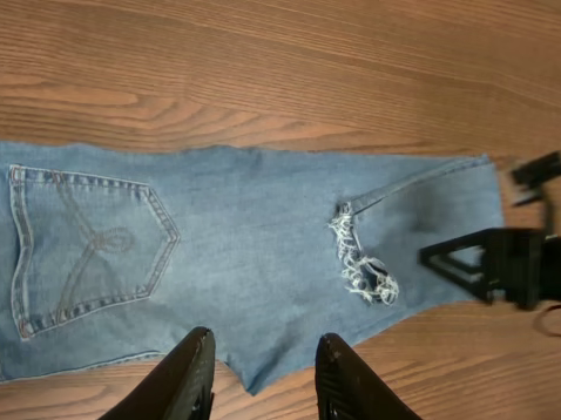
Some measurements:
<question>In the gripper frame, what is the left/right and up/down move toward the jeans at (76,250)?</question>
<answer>left 179 mm; down 118 mm</answer>
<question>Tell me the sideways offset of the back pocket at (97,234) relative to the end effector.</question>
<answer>left 162 mm</answer>
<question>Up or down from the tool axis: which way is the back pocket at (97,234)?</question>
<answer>down</answer>
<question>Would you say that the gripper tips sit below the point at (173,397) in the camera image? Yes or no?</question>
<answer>no</answer>
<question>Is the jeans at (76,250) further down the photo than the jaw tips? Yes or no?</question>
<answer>no</answer>
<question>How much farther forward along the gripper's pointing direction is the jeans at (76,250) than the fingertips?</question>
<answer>234 mm</answer>
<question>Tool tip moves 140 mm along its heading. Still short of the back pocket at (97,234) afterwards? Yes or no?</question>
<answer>yes</answer>
